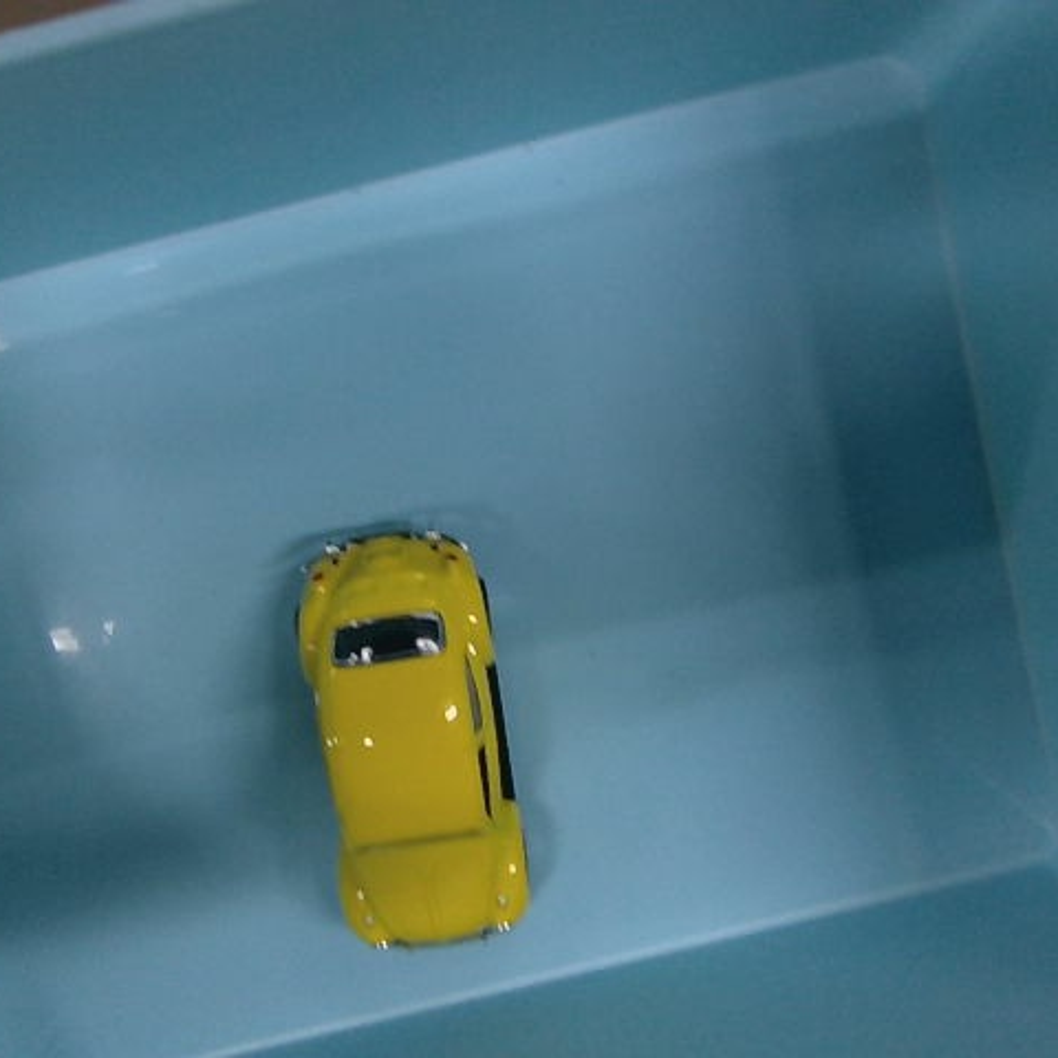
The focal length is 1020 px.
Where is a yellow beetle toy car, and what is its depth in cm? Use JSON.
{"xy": [413, 739], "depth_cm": 23.3}
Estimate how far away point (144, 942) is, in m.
0.278
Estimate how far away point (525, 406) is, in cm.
26.3
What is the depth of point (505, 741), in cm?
25.5
